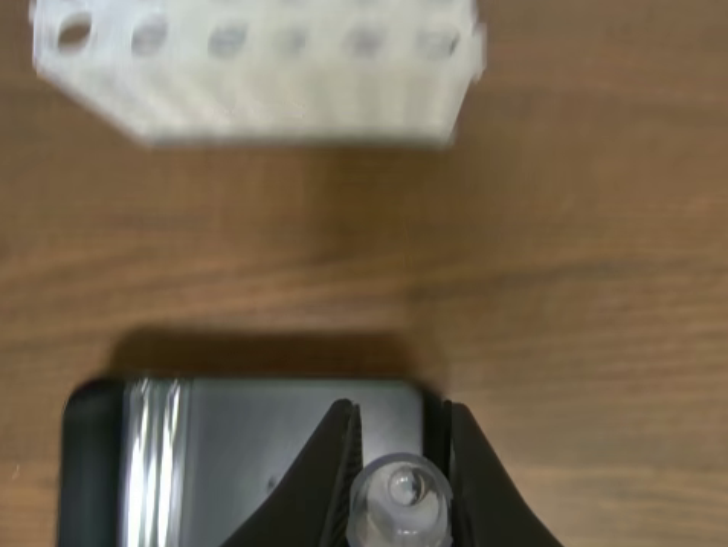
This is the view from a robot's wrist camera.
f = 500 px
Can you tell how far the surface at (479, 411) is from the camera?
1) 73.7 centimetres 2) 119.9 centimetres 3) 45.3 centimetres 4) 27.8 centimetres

4)

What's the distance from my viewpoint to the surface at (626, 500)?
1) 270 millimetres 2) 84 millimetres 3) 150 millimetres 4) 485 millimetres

1)

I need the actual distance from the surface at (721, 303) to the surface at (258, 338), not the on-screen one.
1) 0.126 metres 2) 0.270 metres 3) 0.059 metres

2)

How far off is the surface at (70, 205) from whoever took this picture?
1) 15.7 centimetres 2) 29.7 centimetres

2)

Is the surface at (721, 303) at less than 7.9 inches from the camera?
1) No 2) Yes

1)

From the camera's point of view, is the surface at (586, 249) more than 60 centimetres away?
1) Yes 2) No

2)

